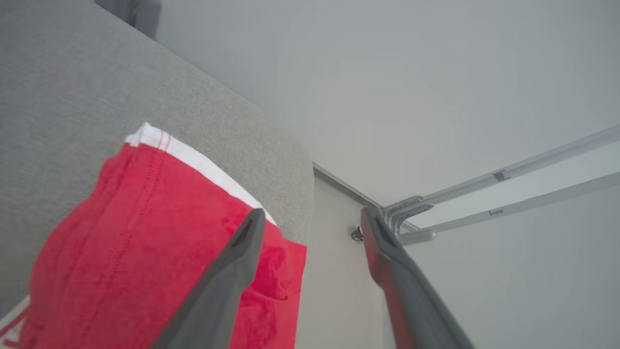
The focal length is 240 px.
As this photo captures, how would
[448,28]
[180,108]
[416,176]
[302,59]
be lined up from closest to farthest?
[180,108] → [448,28] → [302,59] → [416,176]

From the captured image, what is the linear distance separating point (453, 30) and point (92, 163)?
576mm

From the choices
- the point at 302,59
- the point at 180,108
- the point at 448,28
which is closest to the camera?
the point at 180,108

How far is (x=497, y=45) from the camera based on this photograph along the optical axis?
1.422ft

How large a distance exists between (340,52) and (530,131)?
48.8cm

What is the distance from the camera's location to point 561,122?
0.52 m

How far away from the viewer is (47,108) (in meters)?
0.20

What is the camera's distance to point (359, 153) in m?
0.70

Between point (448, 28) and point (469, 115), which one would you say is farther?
point (469, 115)

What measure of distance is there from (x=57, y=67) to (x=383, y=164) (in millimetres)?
680

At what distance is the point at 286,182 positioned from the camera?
37.1 cm

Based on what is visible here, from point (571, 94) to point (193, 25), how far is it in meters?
0.81

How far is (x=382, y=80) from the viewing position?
0.52m

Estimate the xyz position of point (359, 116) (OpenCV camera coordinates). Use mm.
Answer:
(123, -194, 604)

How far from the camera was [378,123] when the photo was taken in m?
0.61

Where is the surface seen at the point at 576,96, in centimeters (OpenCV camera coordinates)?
(55.8, -20.3, 47.2)

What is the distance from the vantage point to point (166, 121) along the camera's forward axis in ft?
0.90

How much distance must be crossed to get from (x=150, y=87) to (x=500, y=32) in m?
0.58

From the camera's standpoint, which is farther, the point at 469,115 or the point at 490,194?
the point at 490,194

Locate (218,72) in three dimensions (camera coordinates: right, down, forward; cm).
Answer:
(-22.0, -28.7, 56.6)

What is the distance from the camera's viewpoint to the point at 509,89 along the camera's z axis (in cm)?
48.9

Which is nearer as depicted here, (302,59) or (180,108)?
(180,108)

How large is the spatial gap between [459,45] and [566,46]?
192 mm
